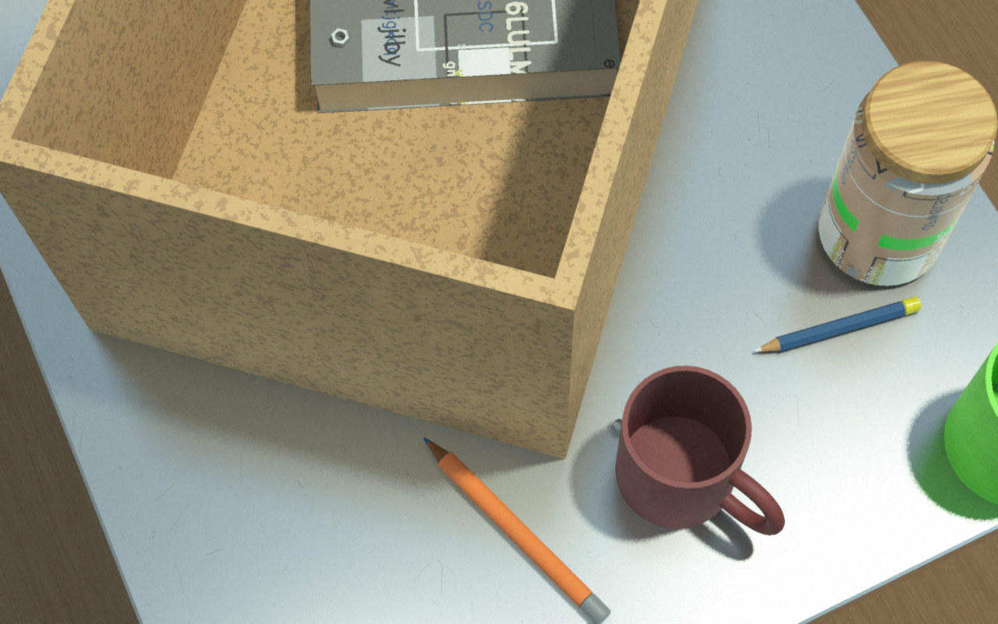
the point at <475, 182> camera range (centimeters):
101.8
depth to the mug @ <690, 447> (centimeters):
94.6
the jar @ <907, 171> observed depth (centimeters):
86.2
